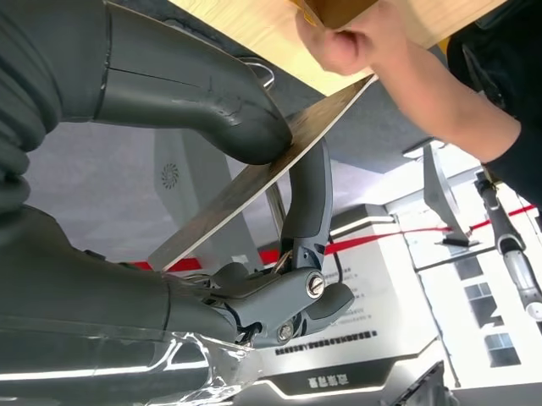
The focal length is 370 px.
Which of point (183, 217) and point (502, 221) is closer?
point (183, 217)

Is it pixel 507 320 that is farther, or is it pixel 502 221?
pixel 507 320

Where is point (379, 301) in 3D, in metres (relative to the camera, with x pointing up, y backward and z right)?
(-1.459, -5.339, 1.608)

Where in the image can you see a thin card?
(256, 182)

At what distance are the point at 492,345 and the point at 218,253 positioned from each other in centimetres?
546.6

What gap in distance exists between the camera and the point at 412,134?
3218mm

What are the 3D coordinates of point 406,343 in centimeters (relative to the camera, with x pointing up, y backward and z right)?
(-196.6, -500.8, 189.4)

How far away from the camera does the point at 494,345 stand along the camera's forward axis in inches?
198.61

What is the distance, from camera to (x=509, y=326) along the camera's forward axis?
497.3 centimetres

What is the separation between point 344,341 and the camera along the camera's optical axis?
558.5 centimetres

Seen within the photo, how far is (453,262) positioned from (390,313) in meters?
1.307

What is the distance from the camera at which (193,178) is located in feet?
3.941

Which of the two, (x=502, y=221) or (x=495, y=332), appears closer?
(x=502, y=221)

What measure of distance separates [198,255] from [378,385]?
494.3 cm

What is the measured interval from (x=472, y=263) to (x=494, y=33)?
5.334m

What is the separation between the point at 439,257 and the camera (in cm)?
565.0

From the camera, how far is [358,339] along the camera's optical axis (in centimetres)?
543.5

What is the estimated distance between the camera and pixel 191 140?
1.262 metres
